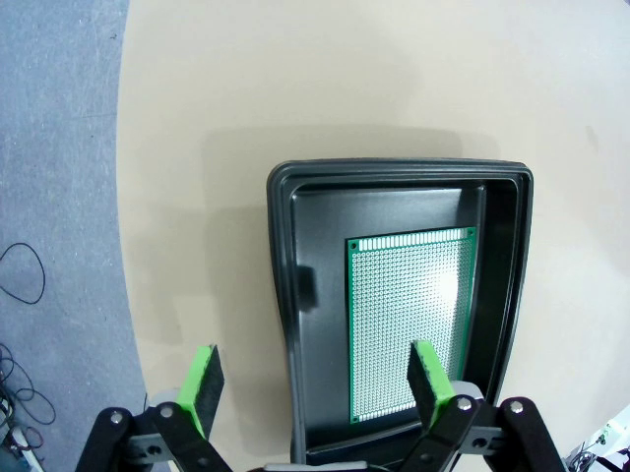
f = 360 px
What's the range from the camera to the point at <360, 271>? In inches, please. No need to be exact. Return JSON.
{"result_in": 7}

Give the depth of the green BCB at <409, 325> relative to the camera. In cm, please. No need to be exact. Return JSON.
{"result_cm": 20}

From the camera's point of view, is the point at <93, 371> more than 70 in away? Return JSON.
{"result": false}

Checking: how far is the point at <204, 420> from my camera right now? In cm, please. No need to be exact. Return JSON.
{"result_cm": 11}

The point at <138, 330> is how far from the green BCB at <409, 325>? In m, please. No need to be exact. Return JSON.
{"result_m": 0.15}

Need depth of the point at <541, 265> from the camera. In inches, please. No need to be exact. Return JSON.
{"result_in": 9}

